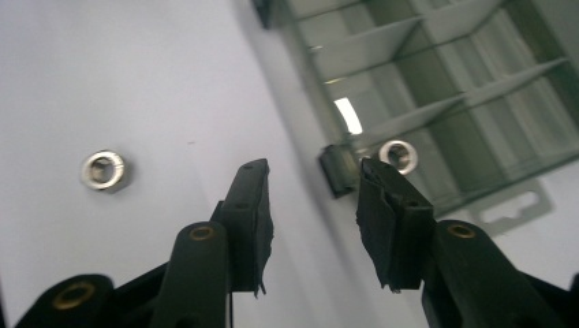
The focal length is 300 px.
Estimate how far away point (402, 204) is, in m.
0.073
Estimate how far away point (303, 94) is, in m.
0.188
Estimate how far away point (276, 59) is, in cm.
19.3
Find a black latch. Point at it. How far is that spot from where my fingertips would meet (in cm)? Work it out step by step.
Where the fingertips would meet: at (312, 181), depth ≈ 11.2 cm
Black latch: at (335, 168), depth ≈ 15.0 cm
Ahead = object depth - fingertip depth = 15.0 - 11.2 = 3.8 cm
Right of the fingertips ≈ 1.4 cm
Down from the fingertips ≈ -0.4 cm
Distance = √(ahead² + right² + down²) = √(3.8² + 1.4² + (-0.4)²) = 4.1 cm
